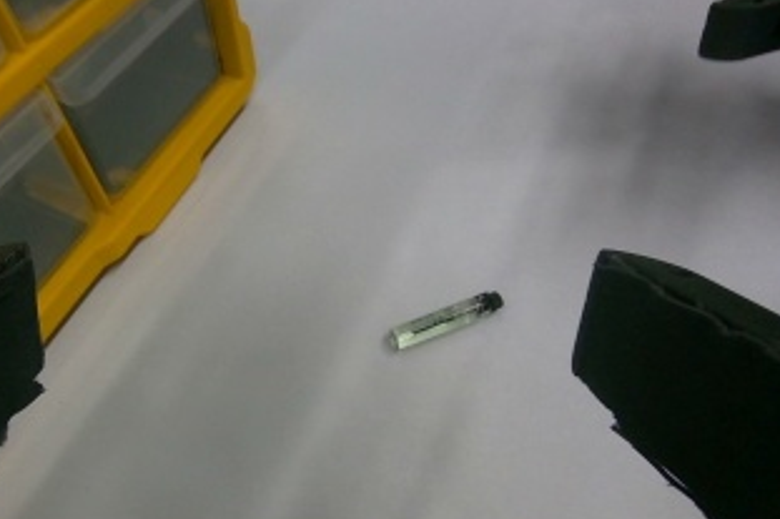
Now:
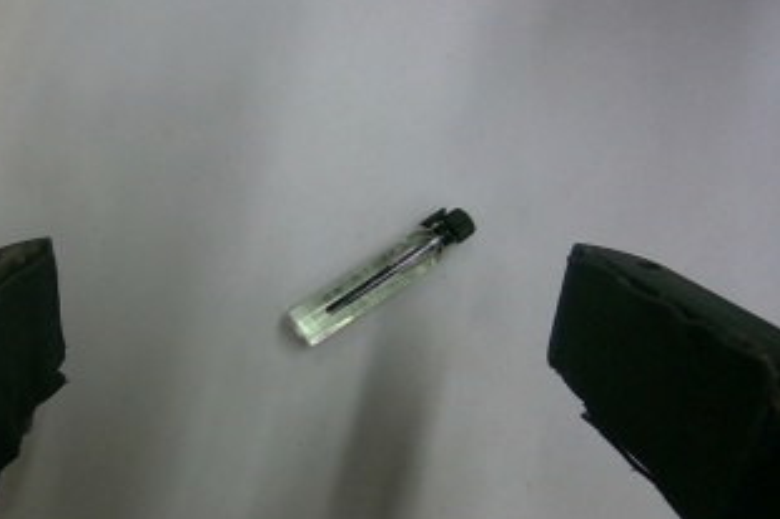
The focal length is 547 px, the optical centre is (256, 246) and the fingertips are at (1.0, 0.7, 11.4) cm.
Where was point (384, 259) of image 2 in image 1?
[448, 310]
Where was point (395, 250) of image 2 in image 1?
[455, 307]
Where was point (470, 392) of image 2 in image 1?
[492, 393]
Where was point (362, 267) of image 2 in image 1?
[437, 312]
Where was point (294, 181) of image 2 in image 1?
[404, 267]
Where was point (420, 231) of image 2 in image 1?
[471, 300]
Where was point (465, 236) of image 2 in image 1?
[497, 307]
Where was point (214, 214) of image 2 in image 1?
[356, 277]
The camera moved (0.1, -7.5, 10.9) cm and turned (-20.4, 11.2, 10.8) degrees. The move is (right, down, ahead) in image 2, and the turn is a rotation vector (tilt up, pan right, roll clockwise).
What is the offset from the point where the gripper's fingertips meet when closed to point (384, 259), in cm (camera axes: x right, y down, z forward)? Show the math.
Match in image 1: (448, 310)
Lens distortion: small
Corrected for the turn = (448, 310) rotated by (20.4, -11.2, -10.8) degrees = (328, 87)
Parallax in y = 87 - 259 = -172 px
Pixels from centre = 87 - 246 = -159 px
Depth = (focal length * move down - pixels from centre * move ahead) / parallax = (547 * (-7.5) - (-159) * 10.9) / (-172) = (-4102.5 - (-1733.1)) / (-172) = -2369.4 / (-172) = 13.8 cm
Right of the camera = (x - centre x) * depth / focal length = (384 - 256) * 13.8 / 547 = 3.2 cm
Down from the camera = (y - centre y) * depth / focal length = (259 - 246) * 13.8 / 547 = 0.3 cm
From the fingertips = (right, down, depth) - fingertips = (3.2, 0.3, 13.8) - (1.0, 0.7, 11.4) = (2.2, -0.4, 2.4) cm
Between the fingers? no
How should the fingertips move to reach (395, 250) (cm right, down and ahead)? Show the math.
Match in image 1: (455, 307)
Lens distortion: small
Corrected for the turn = (455, 307) rotated by (20.4, -11.2, -10.8) degrees = (334, 83)
Parallax in y = 83 - 250 = -167 px
Pixels from centre = 83 - 246 = -163 px
Depth = (focal length * move down - pixels from centre * move ahead) / parallax = (547 * (-7.5) - (-163) * 10.9) / (-167) = (-4102.5 - (-1776.7)) / (-167) = -2325.8 / (-167) = 13.9 cm
Right of the camera = (x - centre x) * depth / focal length = (395 - 256) * 13.9 / 547 = 3.5 cm
Down from the camera = (y - centre y) * depth / focal length = (250 - 246) * 13.9 / 547 = 0.1 cm
From the fingertips = (right, down, depth) - fingertips = (3.5, 0.1, 13.9) - (1.0, 0.7, 11.4) = (2.5, -0.6, 2.5) cm
Between the fingers? no
